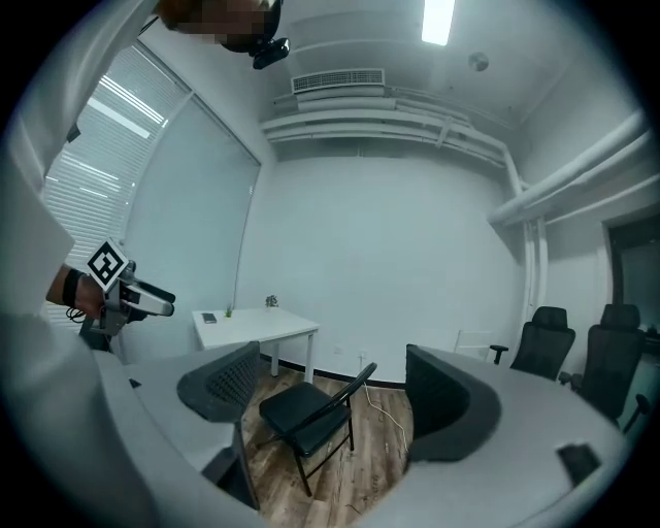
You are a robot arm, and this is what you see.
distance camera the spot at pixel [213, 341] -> About 2.0 ft.
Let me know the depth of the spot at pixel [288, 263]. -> About 5.8 ft.
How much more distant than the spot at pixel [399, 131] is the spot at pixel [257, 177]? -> About 1.1 ft.
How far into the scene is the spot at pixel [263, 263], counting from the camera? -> About 6.0 ft.
